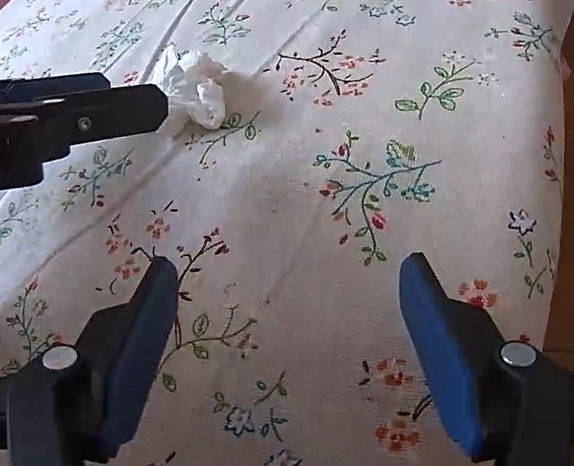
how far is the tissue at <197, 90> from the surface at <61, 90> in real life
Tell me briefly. roughly 7.2 cm
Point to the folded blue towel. I don't see a folded blue towel.
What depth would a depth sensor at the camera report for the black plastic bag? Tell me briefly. I'd need a view that shows the black plastic bag, and this one doesn't.
